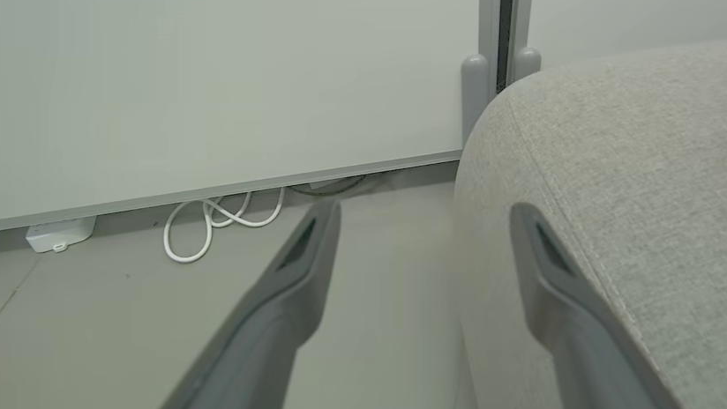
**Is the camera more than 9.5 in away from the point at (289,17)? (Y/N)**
Y

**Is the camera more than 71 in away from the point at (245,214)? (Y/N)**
N

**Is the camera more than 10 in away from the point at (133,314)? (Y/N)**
Y

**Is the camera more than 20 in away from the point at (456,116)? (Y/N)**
Y

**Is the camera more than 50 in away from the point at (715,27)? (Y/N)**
N

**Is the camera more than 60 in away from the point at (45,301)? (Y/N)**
N

